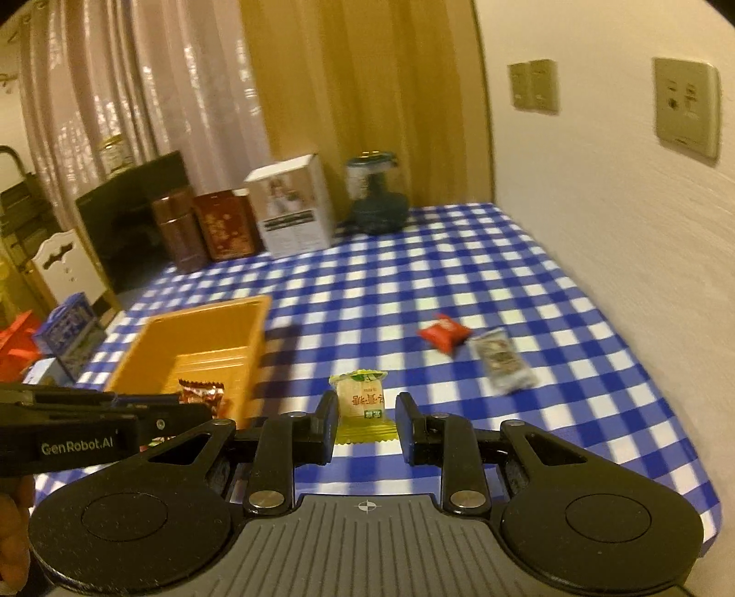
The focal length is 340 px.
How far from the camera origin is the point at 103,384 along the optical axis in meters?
0.45

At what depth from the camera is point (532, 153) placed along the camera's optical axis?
0.52m

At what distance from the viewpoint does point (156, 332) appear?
0.46 m

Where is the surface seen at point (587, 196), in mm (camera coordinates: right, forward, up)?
(303, 378, 166)

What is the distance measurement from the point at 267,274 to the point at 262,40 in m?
0.53

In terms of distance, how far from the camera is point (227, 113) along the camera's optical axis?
133.1cm

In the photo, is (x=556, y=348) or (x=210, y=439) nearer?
(x=210, y=439)

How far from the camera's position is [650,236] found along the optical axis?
268mm

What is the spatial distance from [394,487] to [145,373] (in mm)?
368

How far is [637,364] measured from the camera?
30.6 centimetres

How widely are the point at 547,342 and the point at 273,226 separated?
54.6cm

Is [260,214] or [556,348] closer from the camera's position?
[556,348]

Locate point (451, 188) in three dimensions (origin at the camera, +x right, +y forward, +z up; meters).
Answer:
(0.204, 0.761, 0.307)

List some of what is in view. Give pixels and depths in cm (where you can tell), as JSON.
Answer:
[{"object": "clear packet", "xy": [503, 363]}, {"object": "table", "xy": [506, 257], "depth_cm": 55.0}, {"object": "yellow snack packet", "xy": [361, 404], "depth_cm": 14.5}, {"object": "red packet", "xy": [443, 332], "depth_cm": 39.0}]

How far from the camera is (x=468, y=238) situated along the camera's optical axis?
0.63 m

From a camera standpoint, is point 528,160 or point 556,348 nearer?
point 556,348

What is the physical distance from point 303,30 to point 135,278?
0.89 meters

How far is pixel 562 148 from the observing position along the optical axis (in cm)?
40.7
